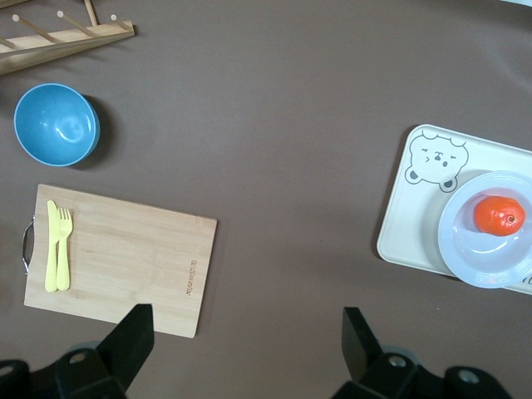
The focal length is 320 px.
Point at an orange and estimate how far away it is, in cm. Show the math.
Position in the image: (499, 216)
Opposite edges: (499, 196), (499, 235)
Span in pixels = 235 - 196 = 39 px
Physical span ≈ 7.0 cm
Depth = focal length * physical span / span in pixels = 320 * 7.0 / 39 = 57.4 cm
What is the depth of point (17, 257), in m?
0.608
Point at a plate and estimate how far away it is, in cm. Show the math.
Position in the image: (486, 261)
Opposite edges: (485, 174), (485, 287)
Span in pixels = 287 - 174 = 113 px
Physical span ≈ 21.9 cm
Depth = focal length * physical span / span in pixels = 320 * 21.9 / 113 = 62.0 cm
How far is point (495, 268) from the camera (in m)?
0.630
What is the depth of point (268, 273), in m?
0.624
